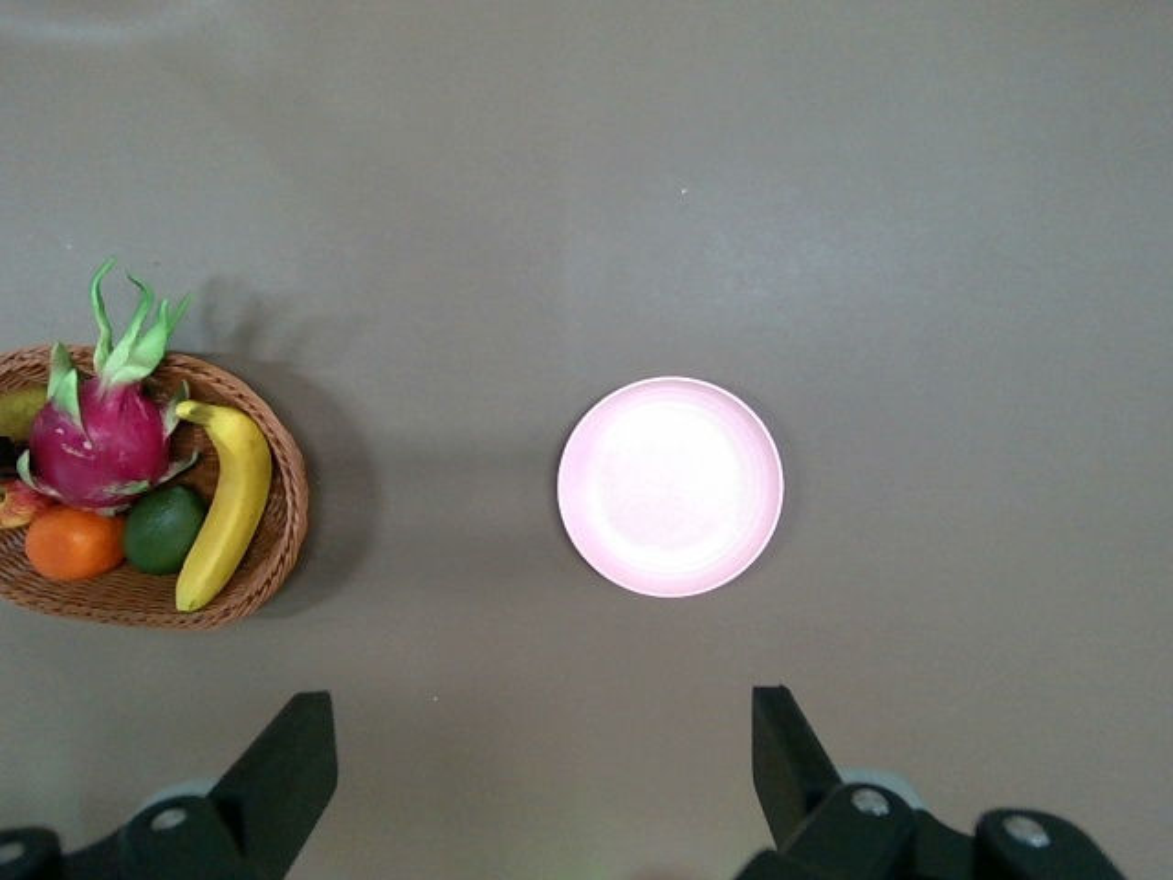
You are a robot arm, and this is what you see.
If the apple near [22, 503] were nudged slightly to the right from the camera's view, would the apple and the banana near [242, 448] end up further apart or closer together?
closer together
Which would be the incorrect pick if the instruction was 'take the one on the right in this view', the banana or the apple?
the apple
